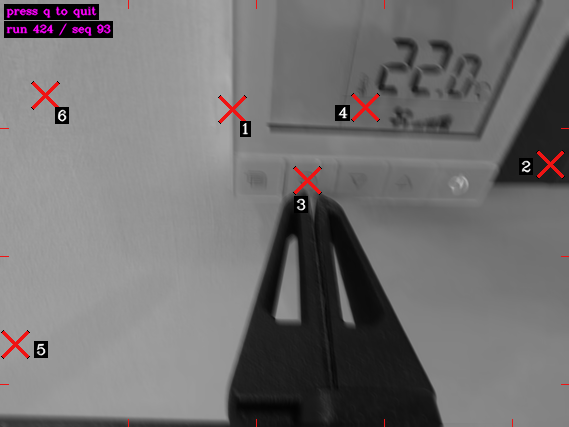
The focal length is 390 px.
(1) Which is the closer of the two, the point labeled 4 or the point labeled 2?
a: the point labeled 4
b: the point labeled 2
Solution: a
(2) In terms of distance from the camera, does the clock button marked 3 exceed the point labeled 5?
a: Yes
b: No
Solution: b
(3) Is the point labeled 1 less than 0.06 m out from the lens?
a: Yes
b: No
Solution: b
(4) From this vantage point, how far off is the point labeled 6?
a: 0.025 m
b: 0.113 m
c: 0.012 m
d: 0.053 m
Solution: b
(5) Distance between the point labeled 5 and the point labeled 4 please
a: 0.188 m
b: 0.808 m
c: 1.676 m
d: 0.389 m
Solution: a
